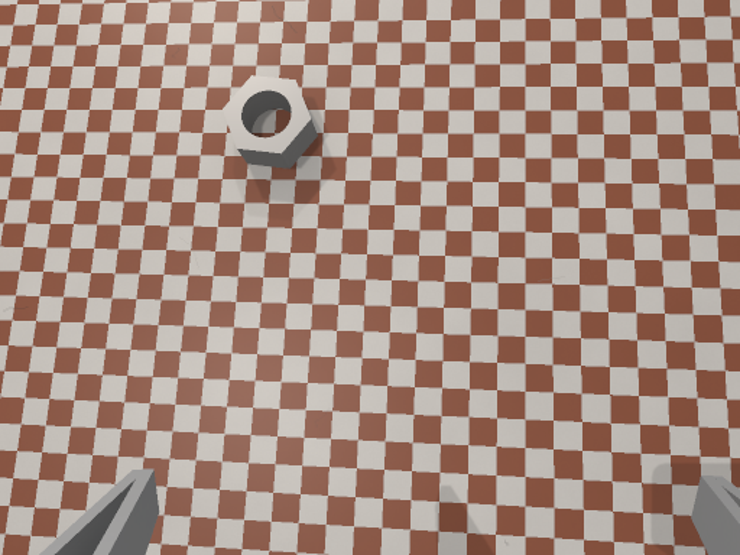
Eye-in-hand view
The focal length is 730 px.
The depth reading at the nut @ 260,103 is 12.0 inches.
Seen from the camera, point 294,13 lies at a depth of 12.7 inches.
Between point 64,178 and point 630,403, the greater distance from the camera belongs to point 64,178.
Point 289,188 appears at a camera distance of 12.0 inches.
